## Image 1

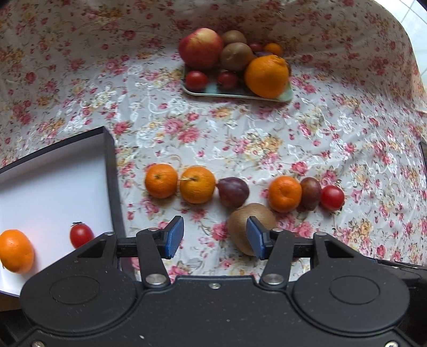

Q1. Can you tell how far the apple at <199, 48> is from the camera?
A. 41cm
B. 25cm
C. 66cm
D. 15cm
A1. B

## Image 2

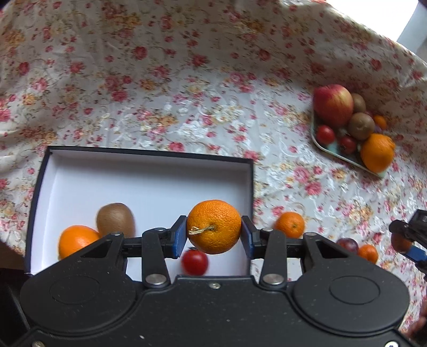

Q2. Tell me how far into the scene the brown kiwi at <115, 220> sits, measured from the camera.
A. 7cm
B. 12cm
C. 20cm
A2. C

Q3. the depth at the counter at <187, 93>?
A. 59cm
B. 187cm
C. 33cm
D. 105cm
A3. C

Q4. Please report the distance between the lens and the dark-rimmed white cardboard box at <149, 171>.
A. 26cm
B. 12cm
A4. A

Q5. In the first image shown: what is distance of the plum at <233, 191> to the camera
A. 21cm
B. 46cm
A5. A

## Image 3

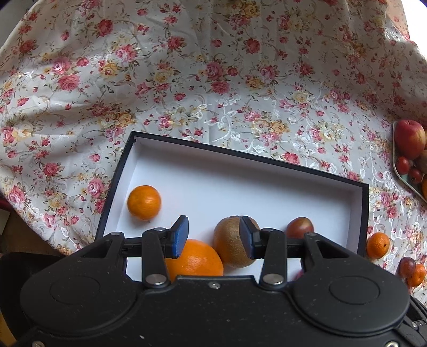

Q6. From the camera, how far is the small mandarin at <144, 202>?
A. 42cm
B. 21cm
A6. B

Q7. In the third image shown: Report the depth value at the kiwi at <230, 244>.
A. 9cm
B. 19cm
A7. B

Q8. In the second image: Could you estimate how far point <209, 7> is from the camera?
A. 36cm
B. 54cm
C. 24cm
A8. C

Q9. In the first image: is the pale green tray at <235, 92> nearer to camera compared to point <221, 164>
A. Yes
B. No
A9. B

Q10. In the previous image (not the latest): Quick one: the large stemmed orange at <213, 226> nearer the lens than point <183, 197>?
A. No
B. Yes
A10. B

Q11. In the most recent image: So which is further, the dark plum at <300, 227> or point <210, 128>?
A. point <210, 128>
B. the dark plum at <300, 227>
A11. A

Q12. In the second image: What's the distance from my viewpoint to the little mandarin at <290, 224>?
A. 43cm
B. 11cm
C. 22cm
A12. C

